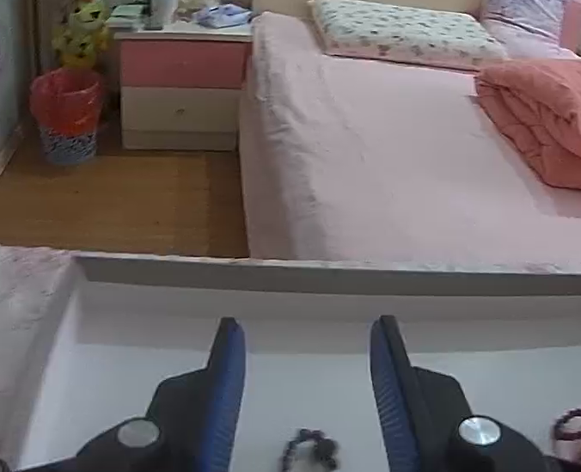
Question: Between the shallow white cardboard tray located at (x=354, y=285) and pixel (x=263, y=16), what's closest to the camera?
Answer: the shallow white cardboard tray located at (x=354, y=285)

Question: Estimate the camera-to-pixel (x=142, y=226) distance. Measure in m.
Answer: 1.53 m

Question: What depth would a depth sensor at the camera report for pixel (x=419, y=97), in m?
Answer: 1.41 m

